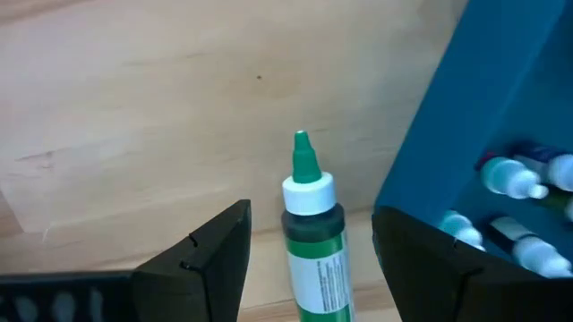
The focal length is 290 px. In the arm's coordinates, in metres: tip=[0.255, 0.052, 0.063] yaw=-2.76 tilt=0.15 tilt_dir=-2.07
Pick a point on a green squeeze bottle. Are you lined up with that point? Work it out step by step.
Green squeeze bottle: pixel (313, 215)
Going straight down, the gripper lands at: (301, 183)
Gap right in the picture ≈ 0.005 m
Gap up in the picture ≈ -0.016 m
Picture right, in the arm's axes = (cos(yaw), sin(yaw)) = (cos(-2.76), sin(-2.76)) = (-0.928, -0.372)
Picture up, in the arm's axes = (-sin(yaw), cos(yaw)) = (0.372, -0.928)
Move = gap right * picture right + gap up * picture up = 0.005 * (-0.928, -0.372) + (-0.016) * (0.372, -0.928) = (-0.011, 0.013) m
New position = tip + move = (0.255, 0.052) + (-0.011, 0.013) = (0.244, 0.065) m
Distance to move = sqrt((-0.011)^2 + 0.013^2) = 0.017 m
Lined up (within 0.02 m)? 0.017 < 0.02, so yes
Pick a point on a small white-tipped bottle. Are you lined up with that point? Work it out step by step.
Small white-tipped bottle: pixel (510, 180)
Going straight down, the gripper lands at: (301, 183)
Gap right in the picture ≈ 0.097 m
Gap up in the picture ≈ 0.003 m
Picture right, in the arm's axes = (cos(yaw), sin(yaw)) = (cos(-2.76), sin(-2.76)) = (-0.928, -0.372)
Picture up, in the arm's axes = (-sin(yaw), cos(yaw)) = (0.372, -0.928)
Move = gap right * picture right + gap up * picture up = 0.097 * (-0.928, -0.372) + 0.003 * (0.372, -0.928) = (-0.089, -0.039) m
New position = tip + move = (0.255, 0.052) + (-0.089, -0.039) = (0.166, 0.013) m
Distance to move = sqrt((-0.089)^2 + (-0.039)^2) = 0.097 m
Lined up (within 0.02 m)? 0.097 >= 0.02, so no
